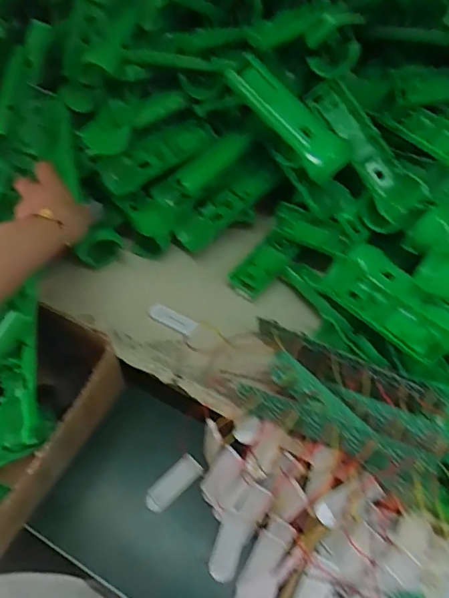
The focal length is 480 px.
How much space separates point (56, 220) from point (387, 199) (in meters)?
0.33

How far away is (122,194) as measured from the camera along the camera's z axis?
54.1 centimetres

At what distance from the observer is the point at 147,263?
57.6cm

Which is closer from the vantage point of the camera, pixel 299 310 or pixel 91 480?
pixel 91 480

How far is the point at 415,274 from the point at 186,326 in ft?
0.79

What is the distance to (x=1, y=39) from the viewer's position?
0.52 m

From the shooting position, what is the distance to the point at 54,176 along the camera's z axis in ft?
1.60

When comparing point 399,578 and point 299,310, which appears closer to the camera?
point 399,578

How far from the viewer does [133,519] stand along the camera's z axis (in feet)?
1.48

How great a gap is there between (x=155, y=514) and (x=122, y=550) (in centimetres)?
4.1

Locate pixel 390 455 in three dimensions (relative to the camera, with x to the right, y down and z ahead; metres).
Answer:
(0.130, 0.123, 0.377)

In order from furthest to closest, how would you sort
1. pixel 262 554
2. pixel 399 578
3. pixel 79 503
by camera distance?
1. pixel 79 503
2. pixel 262 554
3. pixel 399 578

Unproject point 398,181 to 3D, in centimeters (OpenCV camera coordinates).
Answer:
(17.9, -12.0, 49.3)

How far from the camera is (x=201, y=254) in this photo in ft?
1.93

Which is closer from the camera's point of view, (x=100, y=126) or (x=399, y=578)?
(x=399, y=578)

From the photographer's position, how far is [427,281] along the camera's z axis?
18.25 inches

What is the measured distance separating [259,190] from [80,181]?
0.21m

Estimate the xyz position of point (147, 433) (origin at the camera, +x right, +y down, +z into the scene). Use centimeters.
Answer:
(-7.7, 13.4, 47.9)

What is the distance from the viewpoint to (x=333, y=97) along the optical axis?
1.596 ft

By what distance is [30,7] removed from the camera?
0.58 m

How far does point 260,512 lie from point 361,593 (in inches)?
4.17

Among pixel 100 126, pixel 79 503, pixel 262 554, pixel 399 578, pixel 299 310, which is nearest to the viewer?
pixel 399 578

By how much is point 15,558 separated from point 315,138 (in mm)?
476
